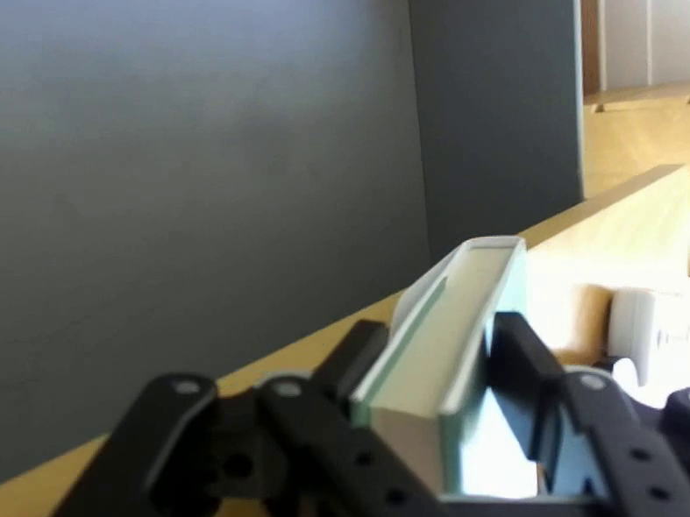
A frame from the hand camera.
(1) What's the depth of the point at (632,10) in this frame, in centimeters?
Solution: 182.6cm.
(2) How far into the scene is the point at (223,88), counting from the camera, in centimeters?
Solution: 46.4cm.
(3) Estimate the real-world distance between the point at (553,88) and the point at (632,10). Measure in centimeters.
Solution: 151.1cm.
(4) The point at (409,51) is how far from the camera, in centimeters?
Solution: 63.1cm.
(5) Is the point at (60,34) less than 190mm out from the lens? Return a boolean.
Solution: False
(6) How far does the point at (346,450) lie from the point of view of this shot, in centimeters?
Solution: 9.8cm.
